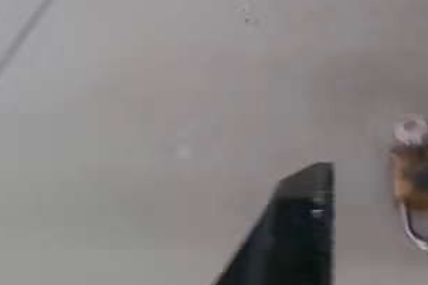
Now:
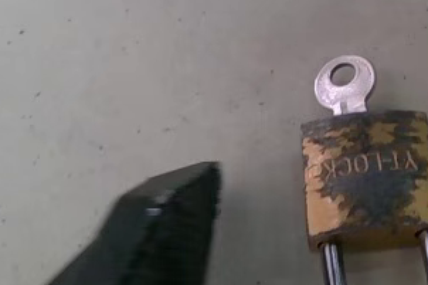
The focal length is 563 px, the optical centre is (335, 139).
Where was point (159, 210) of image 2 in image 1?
on the gripper
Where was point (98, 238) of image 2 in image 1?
on the gripper
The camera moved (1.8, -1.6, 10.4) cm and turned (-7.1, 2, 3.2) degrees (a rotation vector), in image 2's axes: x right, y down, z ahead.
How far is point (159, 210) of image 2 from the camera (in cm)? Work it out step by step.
Same point in image 1: it moves with the camera, so can't triangulate
Depth by eye ≈ 8.1 cm
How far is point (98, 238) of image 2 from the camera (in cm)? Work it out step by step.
Same point in image 1: it moves with the camera, so can't triangulate
Depth by eye ≈ 7.5 cm
